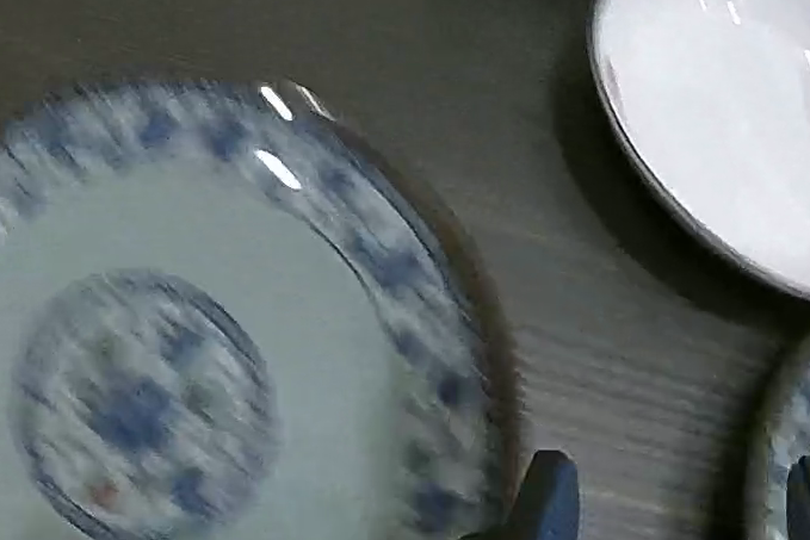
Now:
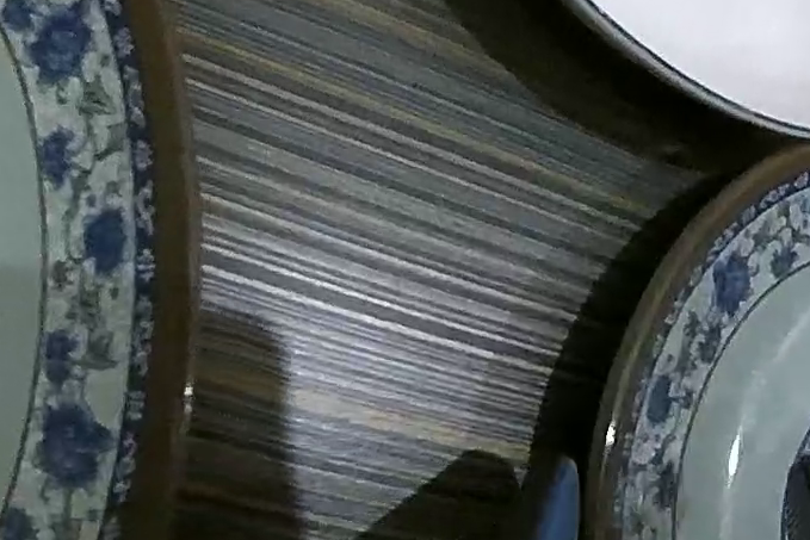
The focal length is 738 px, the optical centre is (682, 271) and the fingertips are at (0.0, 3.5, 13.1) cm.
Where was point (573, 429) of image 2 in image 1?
[723, 499]
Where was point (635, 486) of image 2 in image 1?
[777, 531]
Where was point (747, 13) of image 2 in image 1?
[800, 218]
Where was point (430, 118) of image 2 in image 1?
[610, 312]
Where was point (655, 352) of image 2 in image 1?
[772, 448]
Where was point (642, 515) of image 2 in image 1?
out of view
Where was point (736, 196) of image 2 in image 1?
[809, 345]
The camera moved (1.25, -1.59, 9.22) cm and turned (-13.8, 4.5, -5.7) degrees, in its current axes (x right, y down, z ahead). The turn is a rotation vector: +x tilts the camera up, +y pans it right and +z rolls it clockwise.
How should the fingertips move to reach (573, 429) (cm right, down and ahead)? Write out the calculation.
Same point in image 1: (723, 499)
Lens distortion: too large to triangulate
Estimated depth ≈ 15.1 cm
Right of the camera = (x - centre x) × depth / focal length = (573 - 682) × 15.1 / 738 = -2.2 cm
Down from the camera = (y - centre y) × depth / focal length = (429 - 271) × 15.1 / 738 = 3.2 cm
From the fingertips = (right, down, depth) - fingertips = (-2.2, 3.2, 15.1) - (0.0, 3.5, 13.1) = (-2.2, -0.3, 2.0) cm
Would closing now pinch that exact spot? no
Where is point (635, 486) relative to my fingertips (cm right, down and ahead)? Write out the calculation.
Same point in image 1: (777, 531)
Lens distortion: small
With the camera's turn undone = (777, 531) rotated by (13.8, -4.5, 5.7) degrees = (699, 347)
Parallax in y = 347 - 486 = -139 px
Pixels from centre = 347 - 271 = 76 px
Depth = (focal length × move down - pixels from centre × move ahead) / parallax = (738 × (-1.59) - 76 × 9.22) / (-139) = (-1173.42 - 700.72) / (-139) = -1874.14 / (-139) = 13.5 cm
Right of the camera ≈ -0.9 cm
Down from the camera ≈ 4.1 cm
From the fingertips = (right, down, depth) - fingertips = (-0.9, 4.1, 13.5) - (0.0, 3.5, 13.1) = (-0.9, 0.6, 0.4) cm
Would closing now pinch that exact spot? yes
